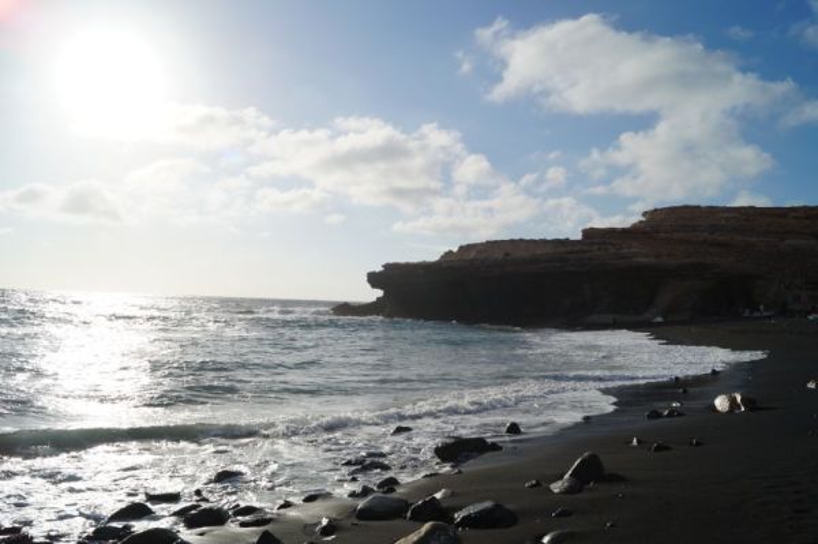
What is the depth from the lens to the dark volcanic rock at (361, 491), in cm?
679.1
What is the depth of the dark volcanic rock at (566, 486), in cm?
612.5
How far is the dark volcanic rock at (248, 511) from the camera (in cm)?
623.0
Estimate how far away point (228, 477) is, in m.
7.602
